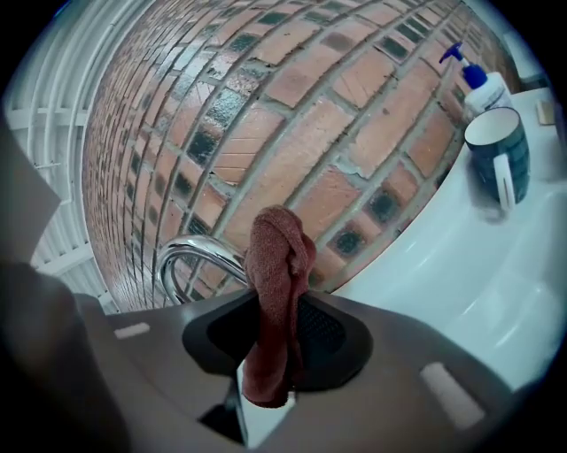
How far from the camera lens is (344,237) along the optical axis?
164 millimetres

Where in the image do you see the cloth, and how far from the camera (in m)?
(276, 301), 0.085 m

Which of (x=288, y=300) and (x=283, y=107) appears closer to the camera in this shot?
(x=288, y=300)

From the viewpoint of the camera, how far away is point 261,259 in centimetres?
8.9

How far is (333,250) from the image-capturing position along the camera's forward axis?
0.563 feet

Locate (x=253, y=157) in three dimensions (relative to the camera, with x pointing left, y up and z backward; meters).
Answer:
(0.036, 0.083, -0.155)

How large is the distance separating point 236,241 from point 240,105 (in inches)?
7.50

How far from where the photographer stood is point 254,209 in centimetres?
17.4

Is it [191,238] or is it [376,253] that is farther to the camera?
[376,253]

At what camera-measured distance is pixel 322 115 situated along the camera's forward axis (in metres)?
0.126

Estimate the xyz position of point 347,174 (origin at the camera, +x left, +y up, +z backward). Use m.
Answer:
(-0.075, 0.058, -0.141)

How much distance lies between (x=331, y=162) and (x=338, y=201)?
46 millimetres

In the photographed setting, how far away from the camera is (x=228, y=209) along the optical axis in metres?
0.182

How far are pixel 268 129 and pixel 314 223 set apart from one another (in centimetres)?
12.9

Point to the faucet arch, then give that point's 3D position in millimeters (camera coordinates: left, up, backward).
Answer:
(191, 259), at (179, -70, -230)

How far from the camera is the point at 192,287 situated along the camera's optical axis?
0.857 ft

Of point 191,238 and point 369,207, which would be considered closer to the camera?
point 191,238

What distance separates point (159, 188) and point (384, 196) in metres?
0.363

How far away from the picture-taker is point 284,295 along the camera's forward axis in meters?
0.087
